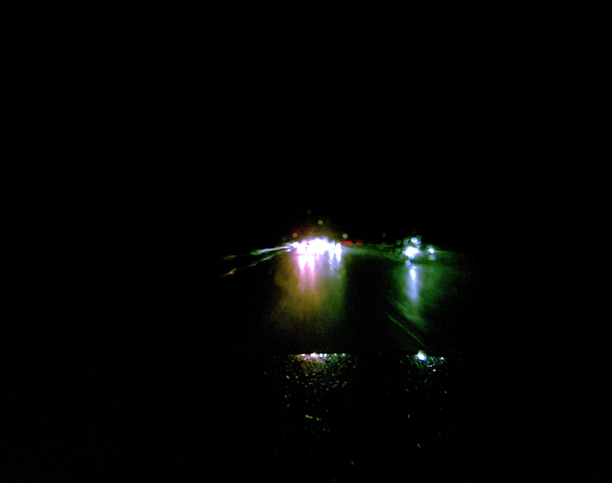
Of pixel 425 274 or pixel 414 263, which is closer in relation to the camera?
pixel 425 274

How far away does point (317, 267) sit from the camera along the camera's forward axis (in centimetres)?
1409

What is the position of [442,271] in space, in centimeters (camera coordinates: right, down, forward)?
(667, 137, 1057)

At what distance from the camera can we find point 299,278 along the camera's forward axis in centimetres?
1004

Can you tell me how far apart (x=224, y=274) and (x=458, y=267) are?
42.8 ft

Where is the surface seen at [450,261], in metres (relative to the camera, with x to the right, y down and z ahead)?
(9.73, 1.22, 14.56)

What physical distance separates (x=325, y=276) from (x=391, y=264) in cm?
626

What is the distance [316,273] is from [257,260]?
419 inches

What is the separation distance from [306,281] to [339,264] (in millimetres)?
6579

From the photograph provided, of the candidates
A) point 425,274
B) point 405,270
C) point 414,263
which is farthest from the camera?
point 414,263

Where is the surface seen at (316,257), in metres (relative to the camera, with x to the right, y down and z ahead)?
(0.97, 1.41, 21.80)

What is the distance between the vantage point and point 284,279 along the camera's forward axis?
983cm

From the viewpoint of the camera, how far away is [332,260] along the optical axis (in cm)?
1846

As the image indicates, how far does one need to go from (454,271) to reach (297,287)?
311 inches

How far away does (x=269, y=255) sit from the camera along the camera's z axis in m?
27.2

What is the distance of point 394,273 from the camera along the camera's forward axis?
34.6ft

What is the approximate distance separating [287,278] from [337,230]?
269 inches

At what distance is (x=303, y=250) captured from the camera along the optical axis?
27.7 metres

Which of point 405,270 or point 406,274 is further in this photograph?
point 405,270

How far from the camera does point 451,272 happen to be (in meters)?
10.3

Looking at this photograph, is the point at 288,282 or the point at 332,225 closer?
the point at 332,225

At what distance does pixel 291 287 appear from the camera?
7948mm

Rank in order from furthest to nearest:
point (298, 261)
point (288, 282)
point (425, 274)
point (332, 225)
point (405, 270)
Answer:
point (298, 261)
point (405, 270)
point (425, 274)
point (288, 282)
point (332, 225)
